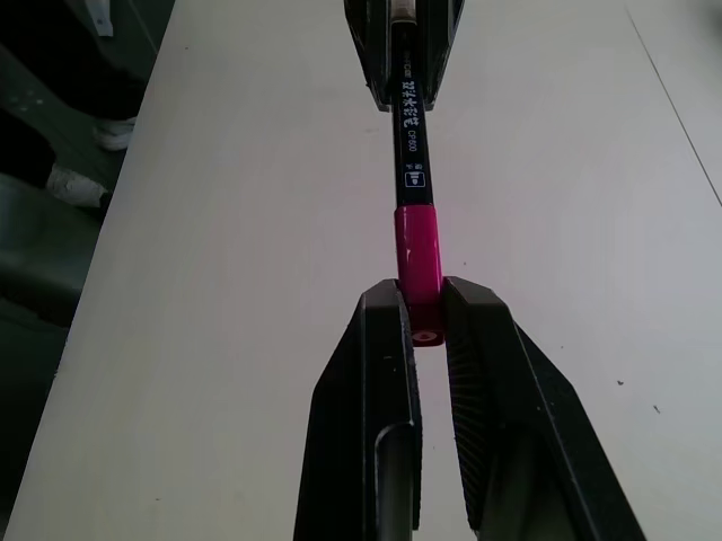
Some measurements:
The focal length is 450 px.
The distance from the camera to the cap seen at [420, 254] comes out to 9.9 cm.
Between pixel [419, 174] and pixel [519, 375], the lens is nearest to pixel [519, 375].
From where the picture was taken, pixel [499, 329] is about 7.2 cm away.
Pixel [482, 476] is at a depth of 6.4 cm.
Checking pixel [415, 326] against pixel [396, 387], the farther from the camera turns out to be pixel [415, 326].
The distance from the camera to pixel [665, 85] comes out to 33.3 cm.
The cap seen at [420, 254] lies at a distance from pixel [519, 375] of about 4.0 cm.
